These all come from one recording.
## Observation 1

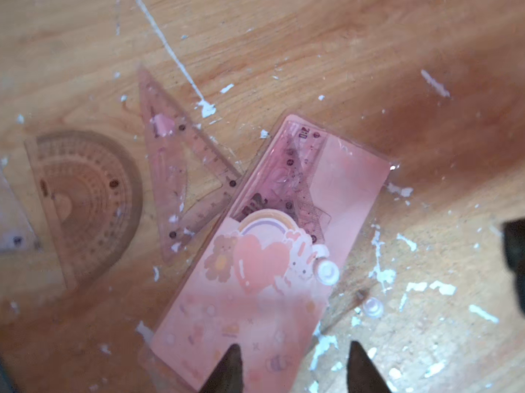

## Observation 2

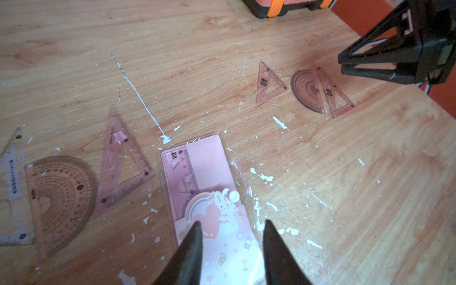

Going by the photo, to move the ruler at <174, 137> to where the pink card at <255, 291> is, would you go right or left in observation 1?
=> Right.
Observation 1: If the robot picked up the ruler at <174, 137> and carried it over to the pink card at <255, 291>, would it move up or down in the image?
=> Down.
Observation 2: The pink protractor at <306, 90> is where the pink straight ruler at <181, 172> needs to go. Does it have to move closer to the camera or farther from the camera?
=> Farther.
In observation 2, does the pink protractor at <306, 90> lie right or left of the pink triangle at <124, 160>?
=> Right.
